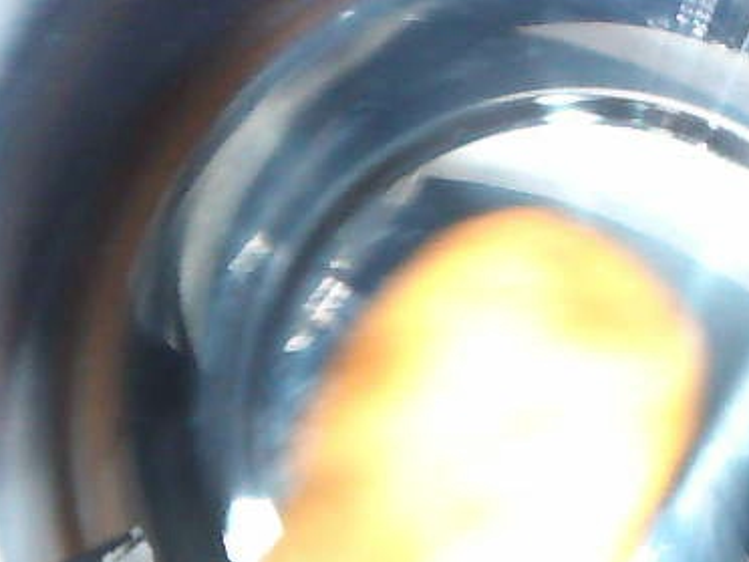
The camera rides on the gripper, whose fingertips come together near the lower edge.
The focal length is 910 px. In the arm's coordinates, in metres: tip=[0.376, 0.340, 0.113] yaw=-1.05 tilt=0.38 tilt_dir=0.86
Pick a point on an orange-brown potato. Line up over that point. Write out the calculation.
Orange-brown potato: at (478, 476)
Going straight down, the gripper lands at: (503, 524)
Error right in the picture ≈ -0.004 m
Error up in the picture ≈ 0.008 m
Picture right, in the arm's axes = (cos(yaw), sin(yaw)) = (cos(-1.05), sin(-1.05)) = (0.498, -0.867)
Picture up, in the arm's axes = (-sin(yaw), cos(yaw)) = (0.867, 0.498)
Move = error right · picture right + error up · picture up = -0.004 · (0.498, -0.867) + 0.008 · (0.867, 0.498) = (0.005, 0.007) m
Target = tip + move = (0.376, 0.340) + (0.005, 0.007) = (0.381, 0.347) m
Distance to move = √(0.005² + 0.007²) = 0.009 m
Lined up before moving (within 0.02 m)? 0.009 < 0.02, so yes
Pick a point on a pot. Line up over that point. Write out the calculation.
Pot: at (27, 204)
Going straight down, the gripper lands at: (503, 524)
Error right in the picture ≈ -0.082 m
Error up in the picture ≈ 0.055 m
Picture right, in the arm's axes = (cos(yaw), sin(yaw)) = (cos(-1.05), sin(-1.05)) = (0.498, -0.867)
Picture up, in the arm's axes = (-sin(yaw), cos(yaw)) = (0.867, 0.498)
Move = error right · picture right + error up · picture up = -0.082 · (0.498, -0.867) + 0.055 · (0.867, 0.498) = (0.007, 0.098) m
Target = tip + move = (0.376, 0.340) + (0.007, 0.098) = (0.383, 0.438) m
Distance to move = √(0.007² + 0.098²) = 0.098 m
Lined up before moving (within 0.02 m)? 0.098 ≥ 0.02, so no
